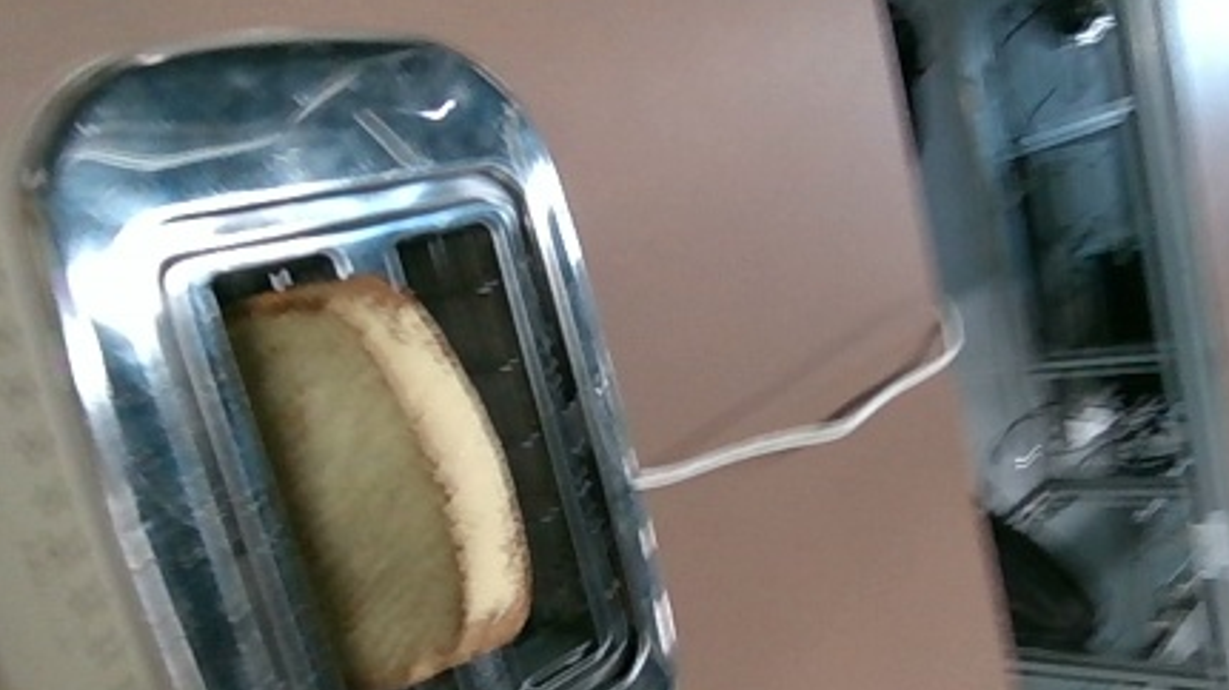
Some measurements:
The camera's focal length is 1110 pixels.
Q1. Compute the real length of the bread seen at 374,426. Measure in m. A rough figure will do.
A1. 0.10

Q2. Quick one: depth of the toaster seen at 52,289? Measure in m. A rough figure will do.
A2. 0.24

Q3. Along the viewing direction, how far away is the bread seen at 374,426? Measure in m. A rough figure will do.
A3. 0.26

